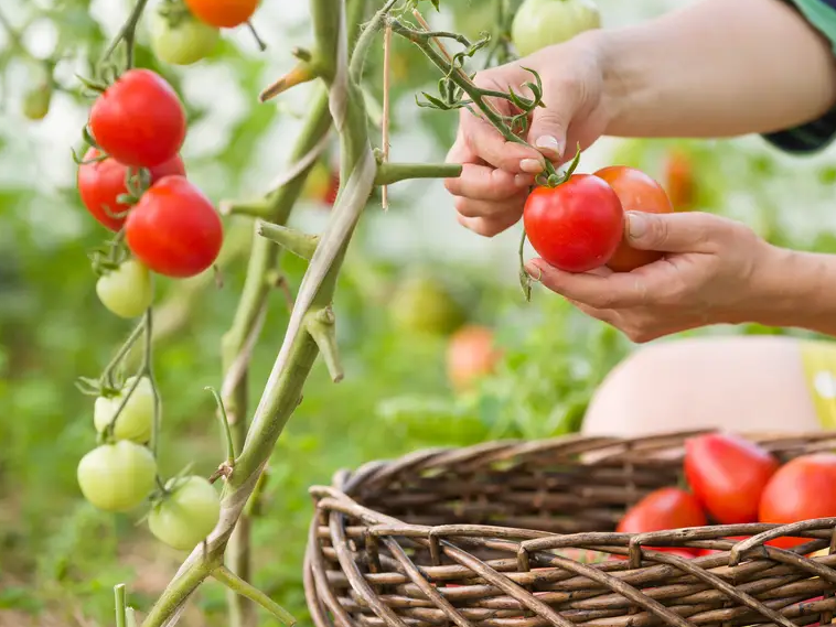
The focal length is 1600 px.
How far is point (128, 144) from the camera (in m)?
0.870
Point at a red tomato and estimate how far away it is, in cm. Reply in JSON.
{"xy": [812, 492], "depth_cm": 110.7}
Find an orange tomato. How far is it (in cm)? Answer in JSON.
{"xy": [634, 201], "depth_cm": 102.0}
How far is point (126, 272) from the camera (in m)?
0.914
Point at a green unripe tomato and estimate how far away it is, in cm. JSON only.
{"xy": [552, 21], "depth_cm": 105.6}
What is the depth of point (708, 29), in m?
1.264
